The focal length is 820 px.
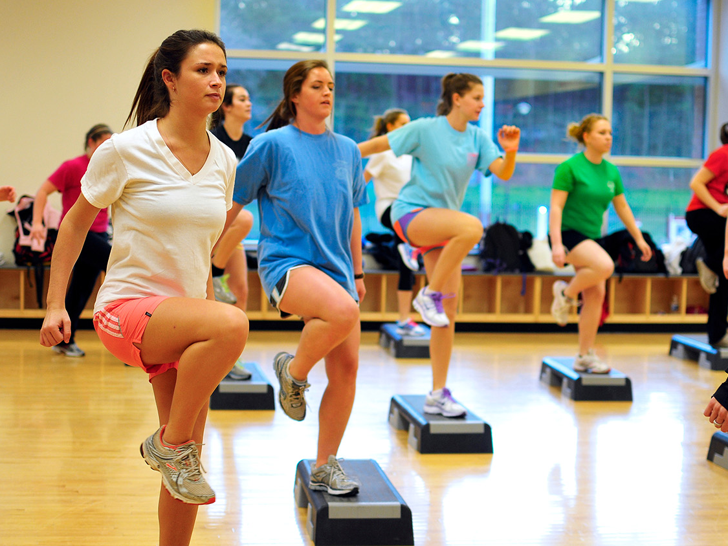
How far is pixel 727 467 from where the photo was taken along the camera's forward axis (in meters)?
3.51

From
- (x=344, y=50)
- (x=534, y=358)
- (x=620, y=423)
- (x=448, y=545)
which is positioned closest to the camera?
(x=448, y=545)

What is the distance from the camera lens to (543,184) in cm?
801

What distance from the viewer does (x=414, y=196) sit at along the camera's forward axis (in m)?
3.78

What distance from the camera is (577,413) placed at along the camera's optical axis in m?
4.47

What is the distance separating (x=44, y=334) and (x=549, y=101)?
6853 mm

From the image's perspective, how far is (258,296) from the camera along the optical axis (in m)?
7.31

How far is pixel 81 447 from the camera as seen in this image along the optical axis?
3.58 meters

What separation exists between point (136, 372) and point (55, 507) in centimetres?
249

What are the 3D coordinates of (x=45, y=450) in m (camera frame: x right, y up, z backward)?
(-1.37, -0.76, -3.52)

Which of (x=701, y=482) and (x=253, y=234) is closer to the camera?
(x=701, y=482)

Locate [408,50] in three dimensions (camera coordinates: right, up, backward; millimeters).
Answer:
(411, 2079, -7708)

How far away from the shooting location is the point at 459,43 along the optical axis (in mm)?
7780

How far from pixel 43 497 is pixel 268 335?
13.5ft

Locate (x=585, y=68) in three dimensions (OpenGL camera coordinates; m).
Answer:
(2.11, 1.95, -7.88)

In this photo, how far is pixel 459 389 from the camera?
5.02 meters

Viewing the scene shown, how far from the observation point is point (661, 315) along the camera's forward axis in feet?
24.5

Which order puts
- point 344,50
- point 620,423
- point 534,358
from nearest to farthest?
point 620,423 < point 534,358 < point 344,50

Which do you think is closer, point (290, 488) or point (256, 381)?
point (290, 488)

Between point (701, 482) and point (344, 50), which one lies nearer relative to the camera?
point (701, 482)

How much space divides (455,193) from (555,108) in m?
4.61

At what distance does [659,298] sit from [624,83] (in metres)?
2.12

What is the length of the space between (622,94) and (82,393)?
5897 mm
